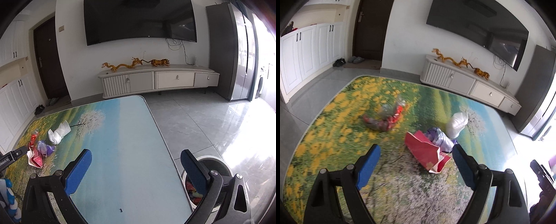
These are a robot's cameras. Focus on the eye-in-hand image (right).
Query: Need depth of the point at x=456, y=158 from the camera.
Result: About 3.8 in.
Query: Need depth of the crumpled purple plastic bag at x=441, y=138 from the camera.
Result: About 6.6 in.
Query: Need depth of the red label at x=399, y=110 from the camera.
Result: About 7.7 in.
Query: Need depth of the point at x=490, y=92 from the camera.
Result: About 45.6 in.
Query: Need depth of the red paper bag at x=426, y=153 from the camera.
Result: About 5.4 in.
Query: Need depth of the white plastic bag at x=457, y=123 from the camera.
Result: About 8.2 in.
